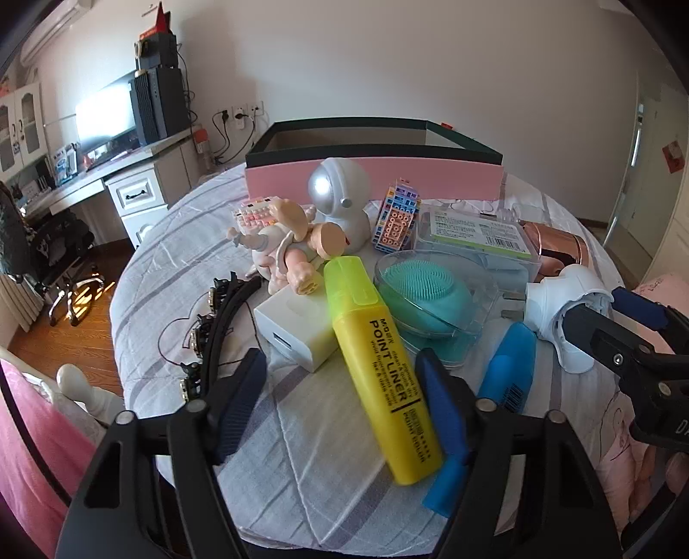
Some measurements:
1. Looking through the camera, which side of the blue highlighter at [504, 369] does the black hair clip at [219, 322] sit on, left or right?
left
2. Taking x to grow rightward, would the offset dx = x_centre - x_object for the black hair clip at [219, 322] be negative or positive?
positive
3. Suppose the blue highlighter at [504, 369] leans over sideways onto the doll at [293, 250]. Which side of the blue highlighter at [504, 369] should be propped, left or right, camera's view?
left
